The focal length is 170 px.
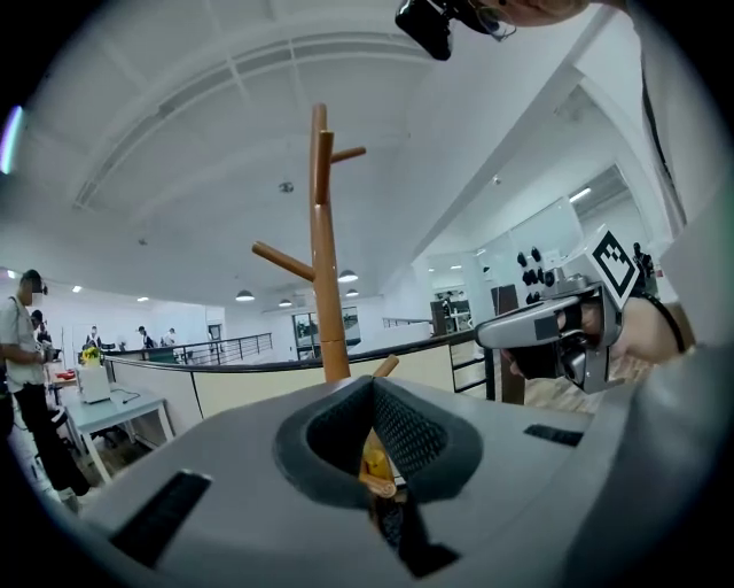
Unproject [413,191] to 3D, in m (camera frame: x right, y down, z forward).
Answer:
(0.665, -1.525, 2.366)

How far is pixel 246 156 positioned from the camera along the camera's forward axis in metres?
1.816

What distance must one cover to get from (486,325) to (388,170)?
3375 millimetres

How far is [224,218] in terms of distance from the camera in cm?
290.5

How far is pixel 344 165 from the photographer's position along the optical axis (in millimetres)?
2481

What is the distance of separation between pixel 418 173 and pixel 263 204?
9.655ft

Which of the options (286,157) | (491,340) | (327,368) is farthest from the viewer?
(286,157)

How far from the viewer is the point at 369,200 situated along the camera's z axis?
137.49 inches

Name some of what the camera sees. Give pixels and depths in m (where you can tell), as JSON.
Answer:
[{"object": "rack", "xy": [327, 286], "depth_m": 0.210}, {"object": "umbrella", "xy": [376, 469]}]

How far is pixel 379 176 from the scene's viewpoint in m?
2.821

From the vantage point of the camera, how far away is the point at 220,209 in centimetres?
263.2

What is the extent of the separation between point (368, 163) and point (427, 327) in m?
2.892

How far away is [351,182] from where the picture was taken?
288.7 centimetres

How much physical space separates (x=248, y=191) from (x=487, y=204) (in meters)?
4.516

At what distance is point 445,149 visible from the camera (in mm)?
1380

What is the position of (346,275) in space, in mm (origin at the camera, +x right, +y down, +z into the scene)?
(-608, -447, 4593)

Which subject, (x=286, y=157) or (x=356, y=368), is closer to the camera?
(x=356, y=368)

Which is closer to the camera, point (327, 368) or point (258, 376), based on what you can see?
point (327, 368)
